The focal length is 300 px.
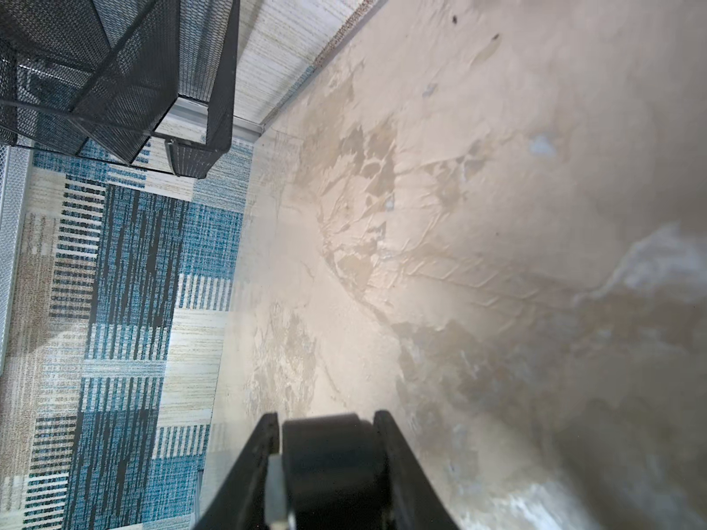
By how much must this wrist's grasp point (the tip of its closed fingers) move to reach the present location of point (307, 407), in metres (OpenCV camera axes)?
(-0.025, 0.050, 0.126)

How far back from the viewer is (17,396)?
0.49m

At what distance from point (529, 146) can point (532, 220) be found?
24mm

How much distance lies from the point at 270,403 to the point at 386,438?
249 millimetres

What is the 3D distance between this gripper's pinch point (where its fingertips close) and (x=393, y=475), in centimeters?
3.0

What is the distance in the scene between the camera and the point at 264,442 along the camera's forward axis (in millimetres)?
77

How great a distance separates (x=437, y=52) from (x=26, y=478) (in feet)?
2.93

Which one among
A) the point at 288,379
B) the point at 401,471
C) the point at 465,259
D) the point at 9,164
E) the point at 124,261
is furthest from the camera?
the point at 124,261

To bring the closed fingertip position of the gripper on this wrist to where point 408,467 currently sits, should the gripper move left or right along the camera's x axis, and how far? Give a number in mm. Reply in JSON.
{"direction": "right", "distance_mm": 23}

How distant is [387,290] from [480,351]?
0.06m

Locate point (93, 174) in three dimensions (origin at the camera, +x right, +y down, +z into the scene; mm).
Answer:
(-476, -155, 499)

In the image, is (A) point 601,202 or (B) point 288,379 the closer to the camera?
(A) point 601,202

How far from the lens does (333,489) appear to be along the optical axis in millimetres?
67

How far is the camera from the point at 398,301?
0.15 meters

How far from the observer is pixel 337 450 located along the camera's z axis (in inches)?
2.85

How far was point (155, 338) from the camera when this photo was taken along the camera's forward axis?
587 mm

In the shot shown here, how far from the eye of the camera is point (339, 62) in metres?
0.25

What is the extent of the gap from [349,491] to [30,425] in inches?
30.67

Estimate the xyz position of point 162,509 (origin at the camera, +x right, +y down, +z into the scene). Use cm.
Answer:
(-43.7, 52.2, 64.3)

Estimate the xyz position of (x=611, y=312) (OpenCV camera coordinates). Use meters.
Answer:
(0.065, 0.011, 0.082)

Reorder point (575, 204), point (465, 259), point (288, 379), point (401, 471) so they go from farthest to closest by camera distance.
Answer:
point (288, 379), point (465, 259), point (575, 204), point (401, 471)

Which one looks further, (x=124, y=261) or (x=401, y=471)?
(x=124, y=261)

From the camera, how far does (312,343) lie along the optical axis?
0.750ft

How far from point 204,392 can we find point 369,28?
27.96 inches

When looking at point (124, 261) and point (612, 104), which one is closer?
point (612, 104)

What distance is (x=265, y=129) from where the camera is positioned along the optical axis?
48.2 centimetres

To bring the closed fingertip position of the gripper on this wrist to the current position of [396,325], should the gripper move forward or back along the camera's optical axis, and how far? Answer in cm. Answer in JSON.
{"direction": "forward", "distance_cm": 5.6}
